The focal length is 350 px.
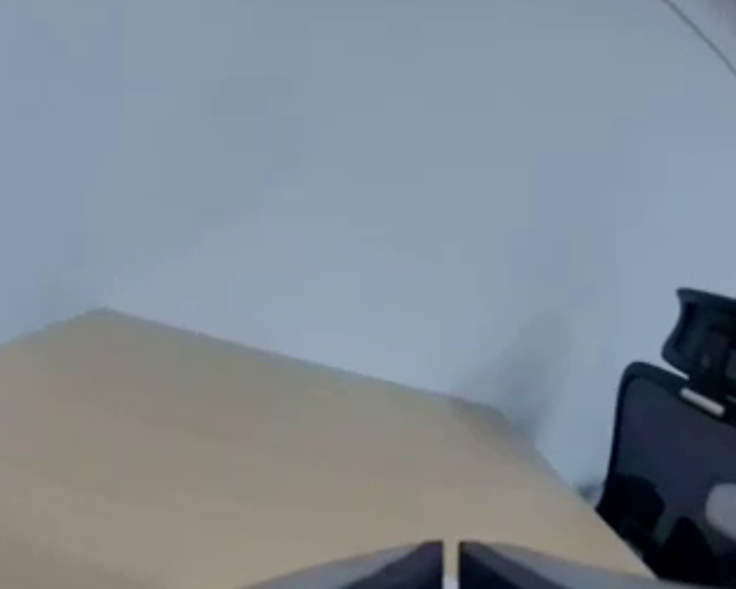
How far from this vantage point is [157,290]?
73.6 centimetres

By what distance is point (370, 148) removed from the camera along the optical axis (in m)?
0.75

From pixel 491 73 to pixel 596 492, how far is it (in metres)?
1.31

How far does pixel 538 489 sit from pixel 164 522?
0.53m

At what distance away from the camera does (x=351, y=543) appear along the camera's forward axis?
0.29m

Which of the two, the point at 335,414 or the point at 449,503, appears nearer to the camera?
the point at 449,503

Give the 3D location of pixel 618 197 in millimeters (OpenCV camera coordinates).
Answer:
(648, -291, 811)

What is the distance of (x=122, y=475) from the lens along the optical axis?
297 millimetres

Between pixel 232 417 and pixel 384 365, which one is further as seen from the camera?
pixel 384 365

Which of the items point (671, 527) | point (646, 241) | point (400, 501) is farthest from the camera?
point (646, 241)

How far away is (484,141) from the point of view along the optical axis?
2.503 ft

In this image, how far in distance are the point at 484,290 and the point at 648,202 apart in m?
0.57

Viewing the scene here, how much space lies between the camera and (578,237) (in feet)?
2.66

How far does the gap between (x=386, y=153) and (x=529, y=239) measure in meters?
0.38

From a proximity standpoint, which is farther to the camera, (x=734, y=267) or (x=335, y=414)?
(x=734, y=267)

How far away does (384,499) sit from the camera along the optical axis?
377 mm

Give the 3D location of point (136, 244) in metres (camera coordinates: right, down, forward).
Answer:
(-0.492, -0.122, 0.724)

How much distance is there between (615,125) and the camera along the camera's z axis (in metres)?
0.79

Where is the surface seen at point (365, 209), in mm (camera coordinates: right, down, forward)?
(-7, -180, 759)

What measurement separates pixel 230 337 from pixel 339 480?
0.47 m

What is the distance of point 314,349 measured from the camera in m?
0.78

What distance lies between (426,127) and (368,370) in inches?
21.68

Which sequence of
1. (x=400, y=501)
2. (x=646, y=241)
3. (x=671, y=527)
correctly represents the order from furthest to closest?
1. (x=646, y=241)
2. (x=671, y=527)
3. (x=400, y=501)
